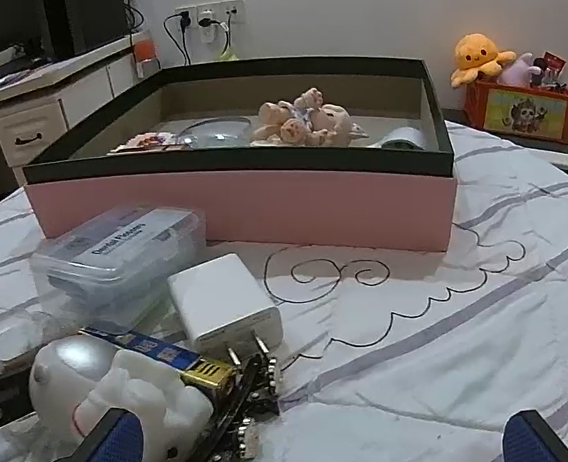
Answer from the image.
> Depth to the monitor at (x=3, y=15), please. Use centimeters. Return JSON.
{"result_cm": 125.4}
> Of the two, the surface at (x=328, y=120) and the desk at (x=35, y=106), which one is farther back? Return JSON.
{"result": "desk at (x=35, y=106)"}
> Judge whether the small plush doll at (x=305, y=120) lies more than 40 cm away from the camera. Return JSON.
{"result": false}
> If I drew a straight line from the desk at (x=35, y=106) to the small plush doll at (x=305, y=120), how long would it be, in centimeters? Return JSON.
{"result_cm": 105.1}
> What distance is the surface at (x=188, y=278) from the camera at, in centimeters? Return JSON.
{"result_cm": 19.8}
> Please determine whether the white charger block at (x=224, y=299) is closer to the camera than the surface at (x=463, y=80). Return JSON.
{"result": true}
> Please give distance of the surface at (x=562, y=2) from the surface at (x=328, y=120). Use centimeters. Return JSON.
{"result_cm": 129.2}
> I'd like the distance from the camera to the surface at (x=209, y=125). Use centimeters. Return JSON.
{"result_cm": 41.2}
